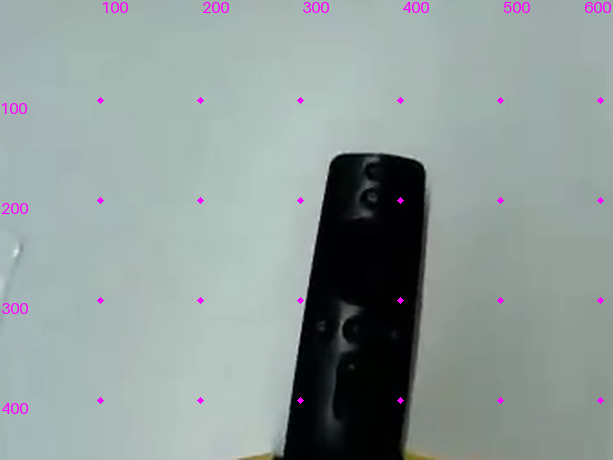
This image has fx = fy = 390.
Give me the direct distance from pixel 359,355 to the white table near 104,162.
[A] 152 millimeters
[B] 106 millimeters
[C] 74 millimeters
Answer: [A] 152 millimeters
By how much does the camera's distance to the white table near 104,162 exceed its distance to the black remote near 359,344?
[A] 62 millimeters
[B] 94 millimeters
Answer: [A] 62 millimeters
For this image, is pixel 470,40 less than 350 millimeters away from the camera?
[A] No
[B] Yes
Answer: [B] Yes
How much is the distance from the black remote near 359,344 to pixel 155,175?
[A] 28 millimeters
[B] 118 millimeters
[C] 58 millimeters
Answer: [B] 118 millimeters
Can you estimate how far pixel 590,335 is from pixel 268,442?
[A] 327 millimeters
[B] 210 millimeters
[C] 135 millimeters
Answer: [C] 135 millimeters
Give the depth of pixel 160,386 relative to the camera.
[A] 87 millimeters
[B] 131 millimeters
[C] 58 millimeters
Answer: [B] 131 millimeters
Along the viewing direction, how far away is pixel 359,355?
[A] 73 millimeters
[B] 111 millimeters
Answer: [B] 111 millimeters
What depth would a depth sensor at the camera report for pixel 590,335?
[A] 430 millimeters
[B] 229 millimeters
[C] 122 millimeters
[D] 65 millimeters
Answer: [C] 122 millimeters
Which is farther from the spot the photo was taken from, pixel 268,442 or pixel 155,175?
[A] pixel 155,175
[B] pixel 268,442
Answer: [A] pixel 155,175
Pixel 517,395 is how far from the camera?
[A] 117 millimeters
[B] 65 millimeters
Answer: [A] 117 millimeters
